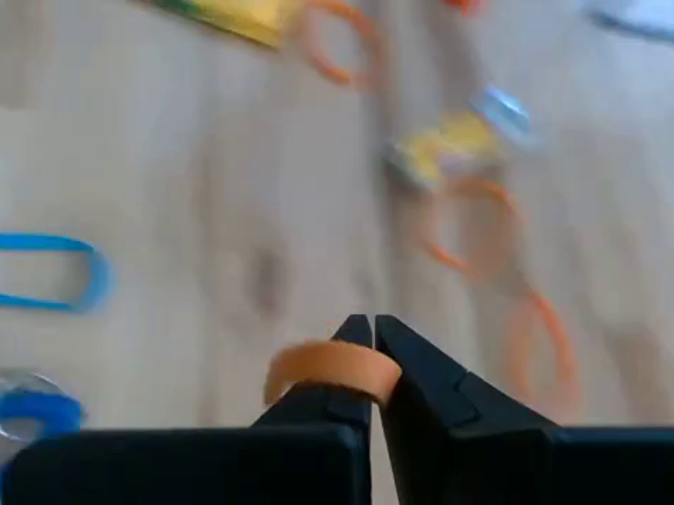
I'd like the distance from the camera to point 628,303. Tell me briefly.
=> In this image, the depth of point 628,303 is roughly 277mm.
How far away from the viewer does point 292,263 sit? Tell me briefly.
=> Judging by eye, point 292,263 is 232mm from the camera.
Could you check if point 517,272 is closer to the camera than 100mm?
=> no
How far apart, point to point, are point 292,263 and point 628,303? Tell me briefly.
=> distance from point 292,263 to point 628,303 is roughly 207mm
